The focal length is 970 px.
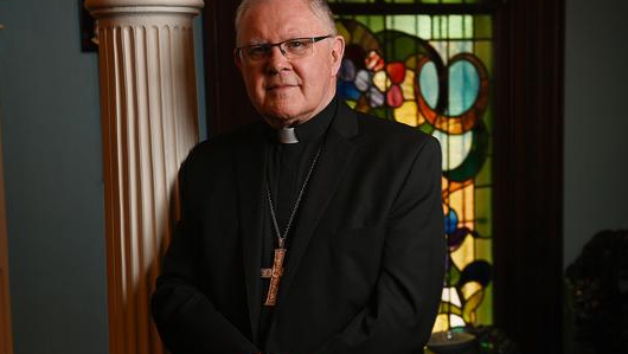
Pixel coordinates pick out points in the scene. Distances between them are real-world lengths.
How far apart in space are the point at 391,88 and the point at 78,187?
61.8 inches

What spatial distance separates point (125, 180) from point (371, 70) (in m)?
2.48

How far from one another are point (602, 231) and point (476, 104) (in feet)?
2.90

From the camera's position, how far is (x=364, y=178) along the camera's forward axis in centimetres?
222

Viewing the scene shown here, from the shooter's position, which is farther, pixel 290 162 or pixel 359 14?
pixel 359 14

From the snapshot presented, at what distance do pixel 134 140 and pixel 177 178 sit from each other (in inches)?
5.6

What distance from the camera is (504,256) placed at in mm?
4996

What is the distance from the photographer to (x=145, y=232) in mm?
2374

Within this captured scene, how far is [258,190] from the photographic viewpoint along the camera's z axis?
2320mm

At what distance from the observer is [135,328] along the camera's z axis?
2.43 m

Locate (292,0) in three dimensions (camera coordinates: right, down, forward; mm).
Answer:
(-49, -393, 2161)

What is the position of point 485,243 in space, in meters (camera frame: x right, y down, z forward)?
(0.88, 0.34, 4.99)

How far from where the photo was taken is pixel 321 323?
2.15 meters

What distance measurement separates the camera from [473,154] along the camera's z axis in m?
4.91

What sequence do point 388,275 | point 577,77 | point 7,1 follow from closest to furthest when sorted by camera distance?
point 388,275 < point 7,1 < point 577,77

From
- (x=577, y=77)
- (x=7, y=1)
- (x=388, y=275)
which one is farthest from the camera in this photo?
(x=577, y=77)

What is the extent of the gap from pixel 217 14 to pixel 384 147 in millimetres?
2250

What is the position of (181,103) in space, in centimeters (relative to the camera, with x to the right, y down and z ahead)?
(-33, -18, 240)

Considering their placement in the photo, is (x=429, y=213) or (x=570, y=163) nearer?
(x=429, y=213)

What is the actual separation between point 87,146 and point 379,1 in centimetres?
155

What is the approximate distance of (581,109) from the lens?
4939 millimetres

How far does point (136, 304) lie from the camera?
2419 mm
